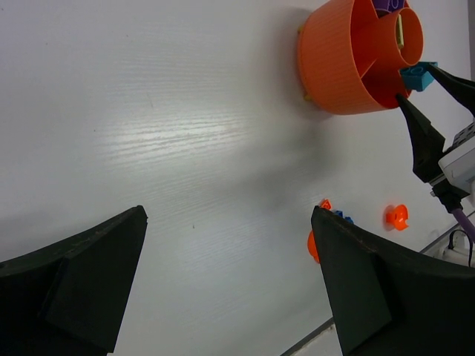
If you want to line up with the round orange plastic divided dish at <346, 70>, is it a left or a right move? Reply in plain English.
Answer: From the hand's current position, the round orange plastic divided dish at <346, 70> is to the right.
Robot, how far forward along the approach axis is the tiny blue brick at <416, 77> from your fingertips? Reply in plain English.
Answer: The axial distance from the jaws to the tiny blue brick at <416, 77> is 21.0cm.
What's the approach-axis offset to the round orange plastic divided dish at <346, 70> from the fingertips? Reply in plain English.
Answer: Along where the gripper points, the separation between its tips and the round orange plastic divided dish at <346, 70> is 20.7cm.
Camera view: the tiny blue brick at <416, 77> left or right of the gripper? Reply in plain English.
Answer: To line up with the tiny blue brick at <416, 77>, the gripper must shift right.
